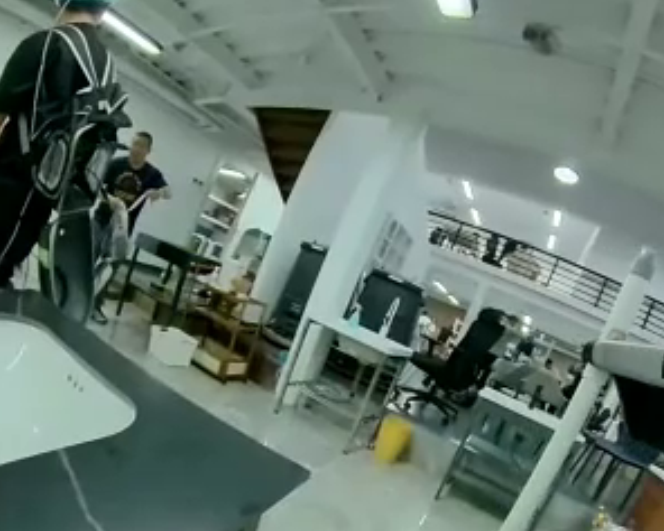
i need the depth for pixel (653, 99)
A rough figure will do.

155 cm

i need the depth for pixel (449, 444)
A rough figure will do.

206 cm

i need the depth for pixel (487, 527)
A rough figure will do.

141 cm

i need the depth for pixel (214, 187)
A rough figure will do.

529 cm

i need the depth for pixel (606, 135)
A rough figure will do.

192 cm

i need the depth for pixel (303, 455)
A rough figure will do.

182 cm

